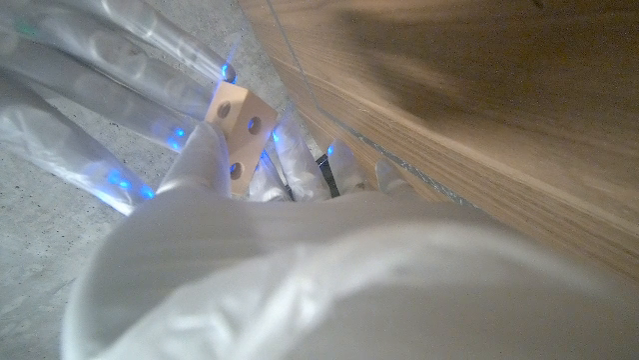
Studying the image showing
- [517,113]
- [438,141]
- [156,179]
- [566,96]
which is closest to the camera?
[566,96]

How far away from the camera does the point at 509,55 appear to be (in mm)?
122

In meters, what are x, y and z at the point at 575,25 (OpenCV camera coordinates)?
(0.111, -0.063, 0.095)

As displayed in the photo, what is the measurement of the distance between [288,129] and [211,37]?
552 millimetres

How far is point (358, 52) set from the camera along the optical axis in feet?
0.783

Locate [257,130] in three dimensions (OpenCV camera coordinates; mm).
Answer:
(-33, -29, 128)

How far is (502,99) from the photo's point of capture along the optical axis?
14.1cm

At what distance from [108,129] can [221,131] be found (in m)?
0.623

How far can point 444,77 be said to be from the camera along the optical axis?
0.166m

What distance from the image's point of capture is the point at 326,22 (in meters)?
0.256

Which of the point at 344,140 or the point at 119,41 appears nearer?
the point at 119,41

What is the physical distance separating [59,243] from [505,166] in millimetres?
951

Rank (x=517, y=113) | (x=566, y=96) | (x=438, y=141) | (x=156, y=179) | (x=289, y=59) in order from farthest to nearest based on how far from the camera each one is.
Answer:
(x=156, y=179) → (x=289, y=59) → (x=438, y=141) → (x=517, y=113) → (x=566, y=96)

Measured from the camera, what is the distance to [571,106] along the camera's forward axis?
0.113m

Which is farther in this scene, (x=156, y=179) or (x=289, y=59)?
(x=156, y=179)

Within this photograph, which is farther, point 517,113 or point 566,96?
point 517,113

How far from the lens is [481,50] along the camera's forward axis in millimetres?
133

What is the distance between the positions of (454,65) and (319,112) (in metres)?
0.379

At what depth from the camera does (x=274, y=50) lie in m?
0.508

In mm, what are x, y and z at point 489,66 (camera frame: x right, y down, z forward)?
(106, -66, 134)

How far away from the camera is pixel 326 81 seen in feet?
1.189

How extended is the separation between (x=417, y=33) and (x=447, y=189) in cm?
16.3

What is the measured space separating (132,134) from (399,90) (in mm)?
644
